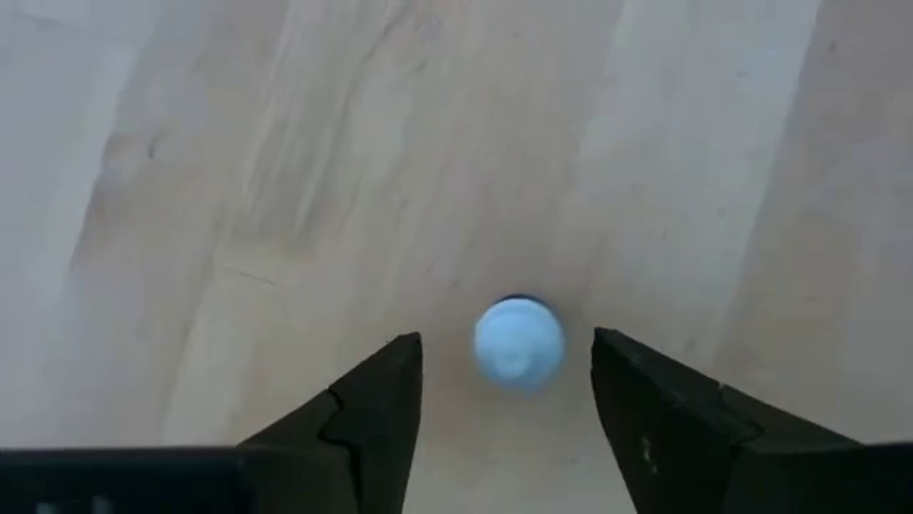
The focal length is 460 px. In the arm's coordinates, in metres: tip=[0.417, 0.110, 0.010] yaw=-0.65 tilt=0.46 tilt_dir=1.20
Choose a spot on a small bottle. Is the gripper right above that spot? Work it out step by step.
Small bottle: at (518, 347)
Where the gripper would land: (503, 341)
Offset right in the picture ≈ 0.003 m
Offset up in the picture ≈ -0.001 m
Picture right, in the arm's axes = (cos(yaw), sin(yaw)) = (cos(-0.65), sin(-0.65)) = (0.796, -0.605)
Picture up, in the arm's axes = (-sin(yaw), cos(yaw)) = (0.605, 0.796)
Move = offset right · picture right + offset up · picture up = 0.003 · (0.796, -0.605) + (-0.001) · (0.605, 0.796) = (0.002, -0.003) m
New position = tip + move = (0.417, 0.110) + (0.002, -0.003) = (0.419, 0.107) m
Distance to move = √(0.002² + (-0.003)²) = 0.004 m
Lined up (within 0.02 m)? 0.004 < 0.02, so yes
